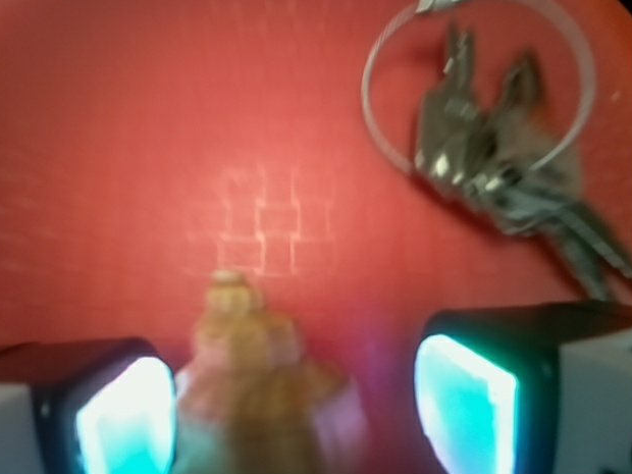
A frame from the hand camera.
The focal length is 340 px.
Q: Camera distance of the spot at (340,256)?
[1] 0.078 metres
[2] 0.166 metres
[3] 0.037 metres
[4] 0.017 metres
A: [1] 0.078 metres
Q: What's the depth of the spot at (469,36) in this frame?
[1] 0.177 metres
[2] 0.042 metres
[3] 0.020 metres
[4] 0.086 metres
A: [4] 0.086 metres
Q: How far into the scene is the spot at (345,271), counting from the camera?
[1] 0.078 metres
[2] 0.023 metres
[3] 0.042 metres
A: [1] 0.078 metres
